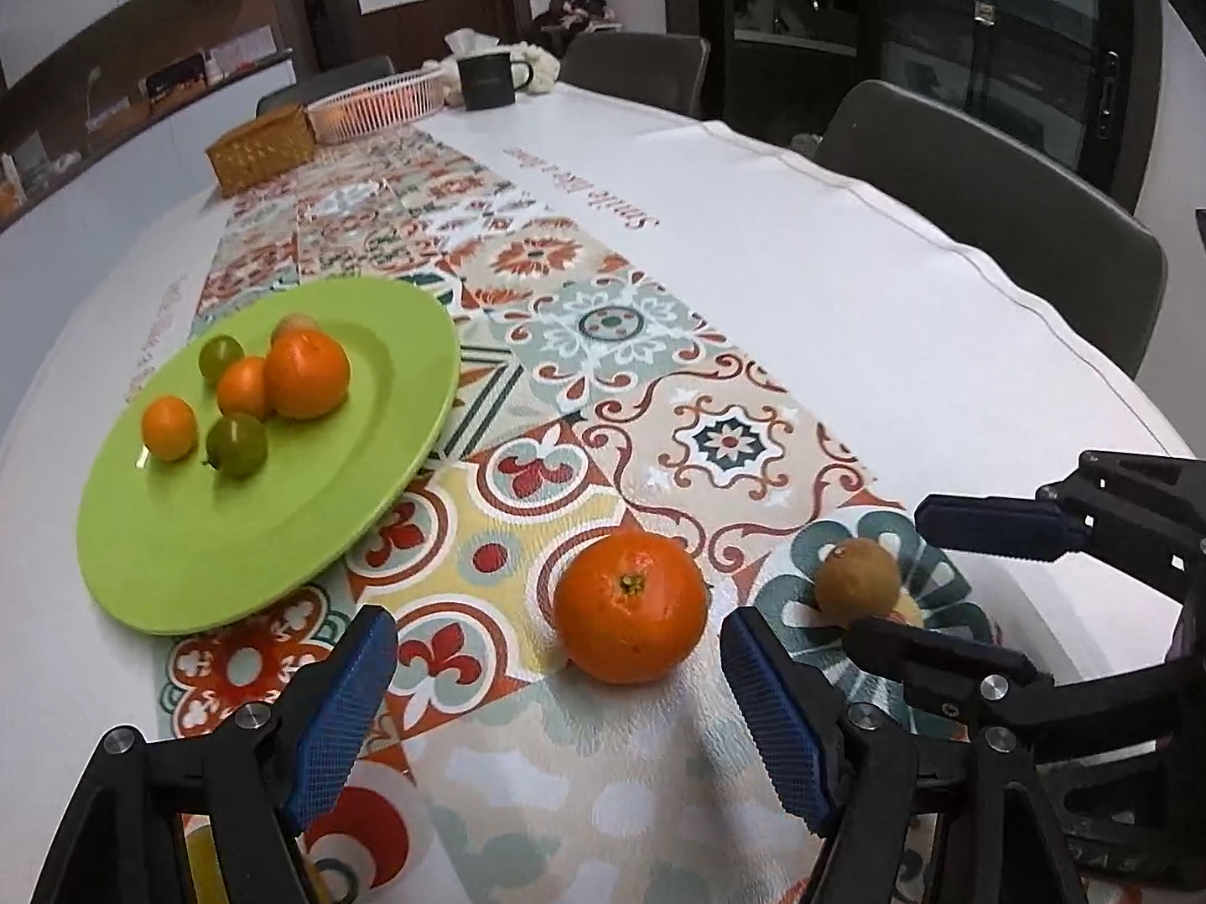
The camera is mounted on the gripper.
If a scanner bar swept this photo starting at its right side, which would it pass over later, the orange at (630,605) or the brown fruit at (857,583)? the orange
If the photo is rotated 180 degrees, on which side of the brown fruit at (857,583) does the orange at (630,605) appear, left or right? right
To make the centring error on the green plate at (246,579) worse, should the camera be rotated left or right? right
